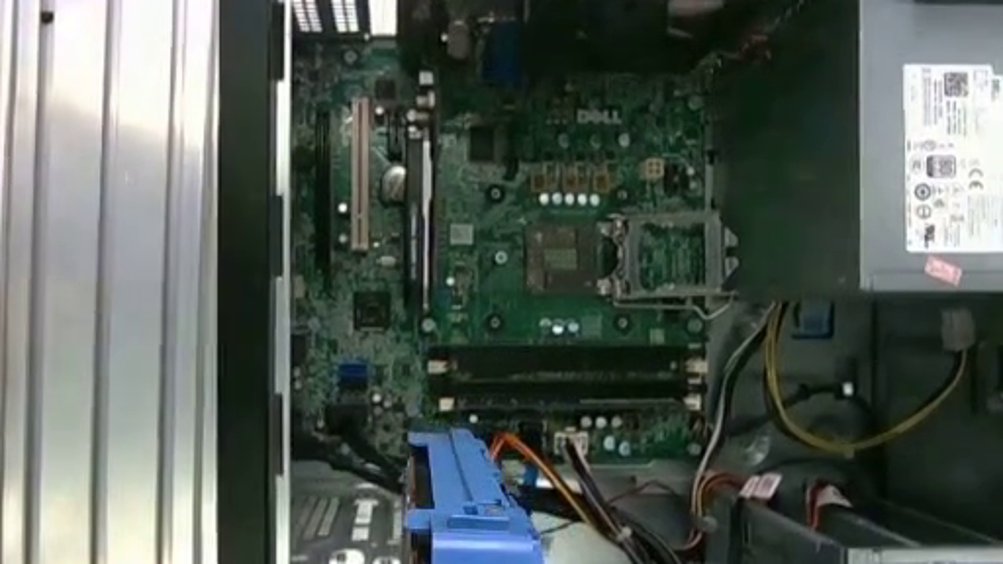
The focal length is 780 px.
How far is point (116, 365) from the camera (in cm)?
46.5
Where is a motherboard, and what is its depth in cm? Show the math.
Pixel: (508, 249)
Opposite edges: (498, 429), (510, 87)
Size in the image = √((510 − 498)² + (429 − 87)²) = 342 px
True size ≈ 19.9 cm
Depth = focal length × true size / size in the image = 780 × 19.9 / 342 = 45.4 cm
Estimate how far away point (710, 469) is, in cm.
44.6
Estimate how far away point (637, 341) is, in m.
0.455
